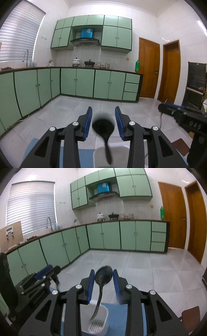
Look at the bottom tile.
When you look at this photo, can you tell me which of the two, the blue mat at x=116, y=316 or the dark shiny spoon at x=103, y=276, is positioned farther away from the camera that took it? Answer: the blue mat
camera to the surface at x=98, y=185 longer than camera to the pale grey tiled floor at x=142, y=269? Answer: yes
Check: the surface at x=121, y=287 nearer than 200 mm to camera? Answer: yes
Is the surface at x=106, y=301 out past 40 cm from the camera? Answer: yes
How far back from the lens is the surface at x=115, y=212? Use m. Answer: around 2.093 m
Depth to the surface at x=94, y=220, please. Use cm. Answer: around 246.0 cm
